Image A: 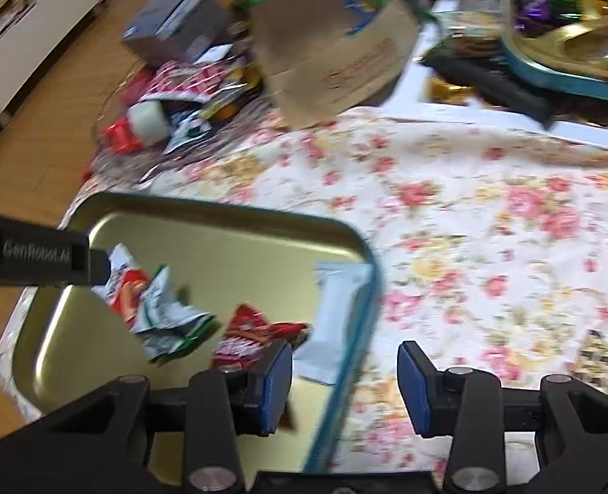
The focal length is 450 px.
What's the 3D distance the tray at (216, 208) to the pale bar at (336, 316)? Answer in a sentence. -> The straight-line distance between the tray at (216, 208) and the pale bar at (336, 316) is 13 cm.
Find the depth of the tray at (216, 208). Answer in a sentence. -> The tray at (216, 208) has a depth from the camera of 34 cm.
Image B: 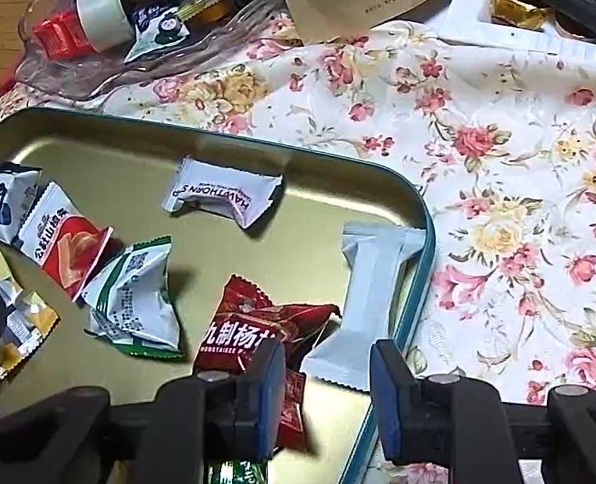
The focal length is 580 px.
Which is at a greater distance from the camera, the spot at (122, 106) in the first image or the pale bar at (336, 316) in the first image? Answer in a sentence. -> Seen from the camera, of the spot at (122, 106) in the first image and the pale bar at (336, 316) in the first image the further one is the spot at (122, 106) in the first image.
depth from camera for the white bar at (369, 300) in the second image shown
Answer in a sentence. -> The z-distance from the camera to the white bar at (369, 300) in the second image shown is 25 cm.
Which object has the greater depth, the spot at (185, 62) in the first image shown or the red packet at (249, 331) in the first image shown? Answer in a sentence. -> Of the spot at (185, 62) in the first image shown and the red packet at (249, 331) in the first image shown, the more distant from the viewpoint is the spot at (185, 62) in the first image shown.
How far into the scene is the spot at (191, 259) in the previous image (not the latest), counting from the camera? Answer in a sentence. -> Seen from the camera, the spot at (191, 259) in the previous image (not the latest) lies at a depth of 36 cm.
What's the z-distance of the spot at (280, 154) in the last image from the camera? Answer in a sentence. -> The distance from the camera to the spot at (280, 154) in the last image comes out to 30 cm.
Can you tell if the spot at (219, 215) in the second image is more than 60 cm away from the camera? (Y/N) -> N
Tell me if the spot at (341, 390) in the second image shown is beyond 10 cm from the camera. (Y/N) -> Y
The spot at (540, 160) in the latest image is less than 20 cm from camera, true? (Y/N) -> N
